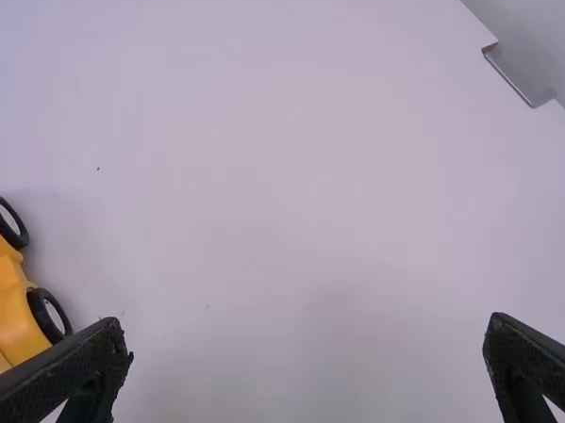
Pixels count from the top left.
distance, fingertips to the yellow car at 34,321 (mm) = 102
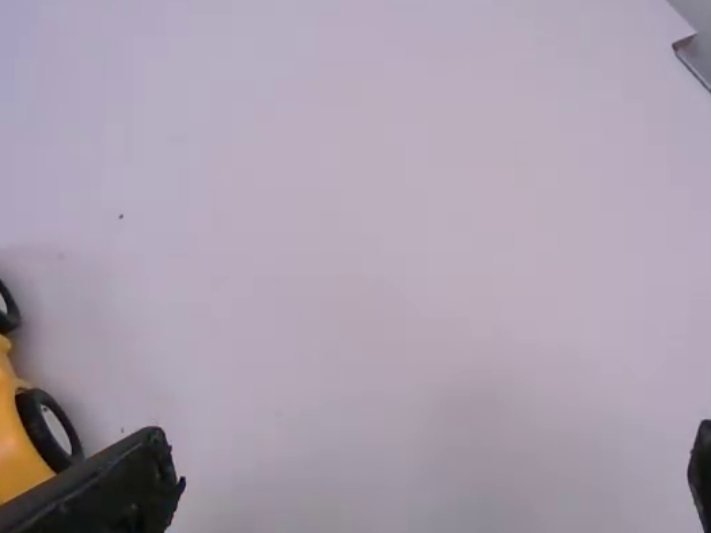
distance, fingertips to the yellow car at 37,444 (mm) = 106
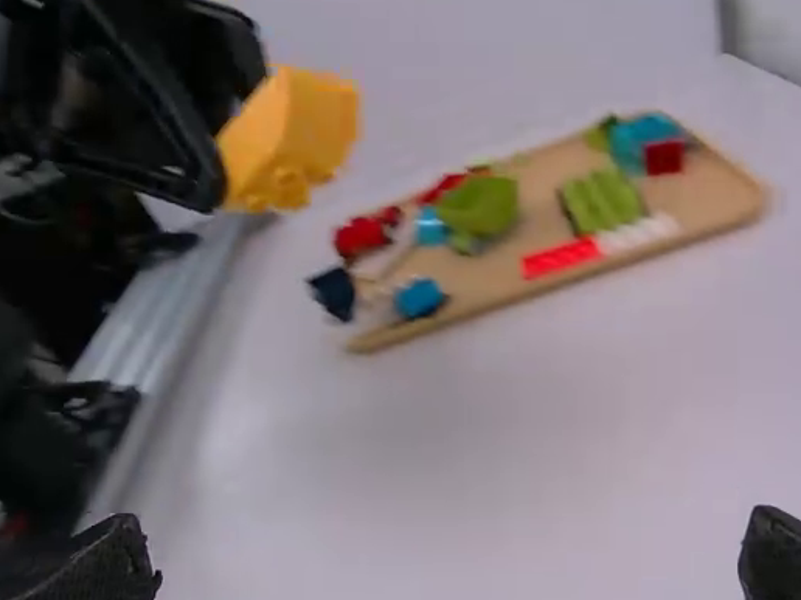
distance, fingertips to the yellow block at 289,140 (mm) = 129
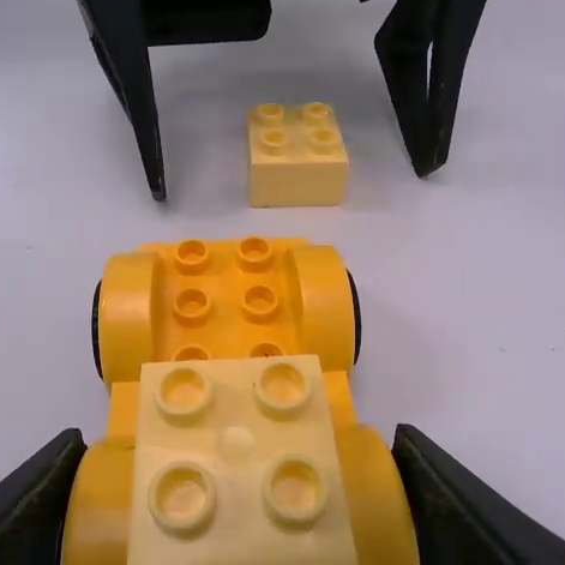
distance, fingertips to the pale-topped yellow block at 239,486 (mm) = 25
